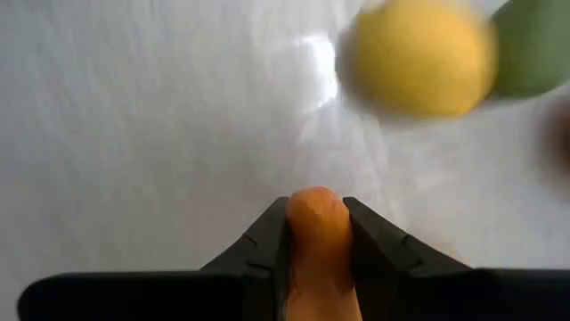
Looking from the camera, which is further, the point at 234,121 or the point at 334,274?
the point at 234,121

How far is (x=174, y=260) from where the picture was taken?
0.180 metres

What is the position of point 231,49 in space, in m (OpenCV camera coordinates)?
(-0.033, -0.065, 0.166)

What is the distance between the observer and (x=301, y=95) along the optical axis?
17.2 cm

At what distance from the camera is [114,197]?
0.566 ft

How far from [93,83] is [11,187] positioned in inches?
3.11

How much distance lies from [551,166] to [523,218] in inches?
1.53

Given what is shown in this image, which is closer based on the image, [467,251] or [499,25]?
[499,25]

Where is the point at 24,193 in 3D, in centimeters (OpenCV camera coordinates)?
(-15.6, 1.9, 16.9)

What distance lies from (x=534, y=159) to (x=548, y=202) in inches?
1.27

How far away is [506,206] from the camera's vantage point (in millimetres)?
190

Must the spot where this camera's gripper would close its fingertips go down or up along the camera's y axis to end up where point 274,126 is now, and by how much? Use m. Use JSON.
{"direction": "up", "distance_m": 0.040}

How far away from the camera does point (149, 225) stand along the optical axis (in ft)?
0.577

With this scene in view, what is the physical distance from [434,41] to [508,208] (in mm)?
131

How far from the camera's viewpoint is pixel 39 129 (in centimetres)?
16.5

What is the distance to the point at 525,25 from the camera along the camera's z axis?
0.135 m

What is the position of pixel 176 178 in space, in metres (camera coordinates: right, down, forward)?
(-0.067, 0.010, 0.173)

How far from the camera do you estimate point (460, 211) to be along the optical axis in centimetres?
18.8

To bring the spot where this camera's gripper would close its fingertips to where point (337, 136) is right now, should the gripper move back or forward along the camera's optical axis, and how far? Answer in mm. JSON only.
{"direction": "forward", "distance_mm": 67}

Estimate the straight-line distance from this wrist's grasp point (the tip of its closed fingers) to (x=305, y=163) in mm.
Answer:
70

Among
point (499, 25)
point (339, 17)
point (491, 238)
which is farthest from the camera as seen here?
point (491, 238)

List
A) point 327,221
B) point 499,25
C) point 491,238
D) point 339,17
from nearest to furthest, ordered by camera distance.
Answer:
point 327,221
point 499,25
point 339,17
point 491,238

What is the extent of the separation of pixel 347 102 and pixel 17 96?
7.45 inches

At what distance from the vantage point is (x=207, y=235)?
17.9cm

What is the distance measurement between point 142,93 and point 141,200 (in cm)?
6.3

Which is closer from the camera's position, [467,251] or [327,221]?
[327,221]

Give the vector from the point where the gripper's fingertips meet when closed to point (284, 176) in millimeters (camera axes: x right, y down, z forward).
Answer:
(-13, -10, 68)
